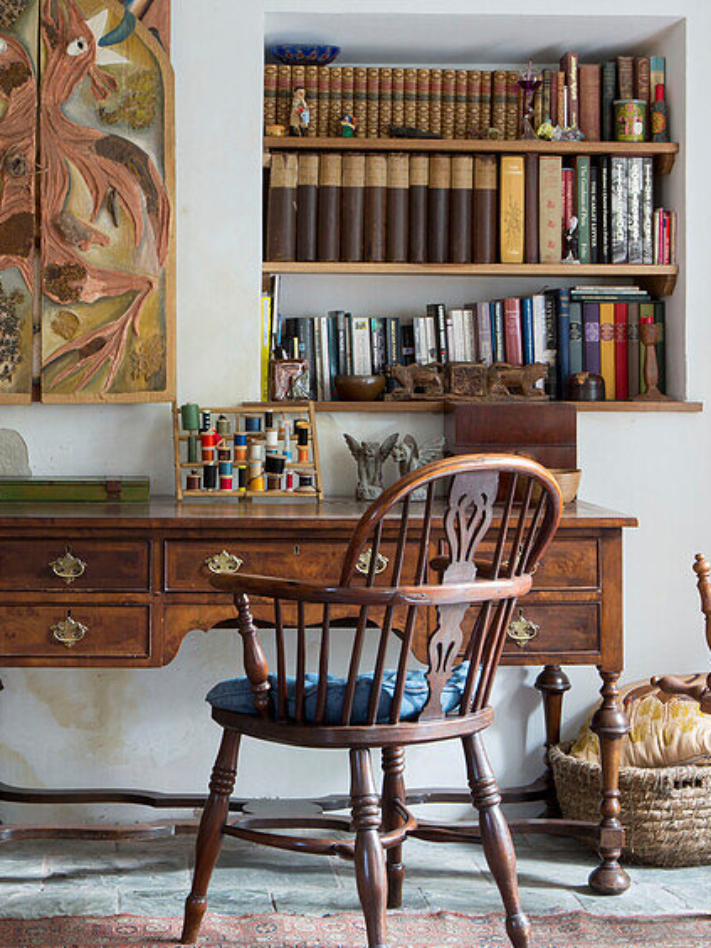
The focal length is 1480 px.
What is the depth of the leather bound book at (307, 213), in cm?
424.6
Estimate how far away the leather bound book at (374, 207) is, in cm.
424.6
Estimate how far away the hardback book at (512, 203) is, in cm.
426.6
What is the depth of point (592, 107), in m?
4.305
